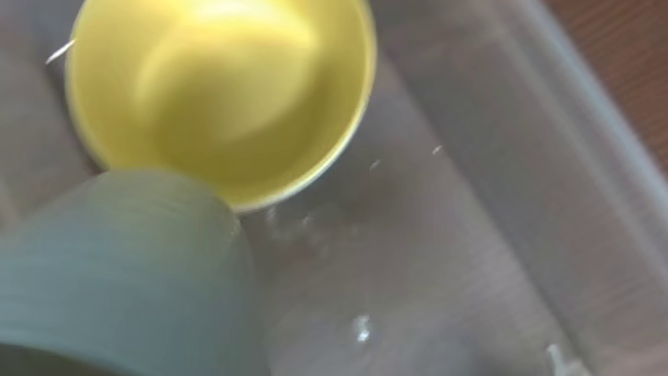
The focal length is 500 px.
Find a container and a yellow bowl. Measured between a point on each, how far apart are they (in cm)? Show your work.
Container: at (511, 316), depth ~ 23.3 cm
Yellow bowl: at (221, 62), depth ~ 24.5 cm
Gap in the image plane ~ 18.2 cm
Depth gap = 24.5 - 23.3 = 1.2 cm
Straight-line distance = sqrt(gap in the image plane**2 + depth gap**2) = sqrt(18.2**2 + 1.2**2) = 18.2 cm
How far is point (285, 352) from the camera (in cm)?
24.2
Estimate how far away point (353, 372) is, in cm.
23.8
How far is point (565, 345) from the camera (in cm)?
22.9
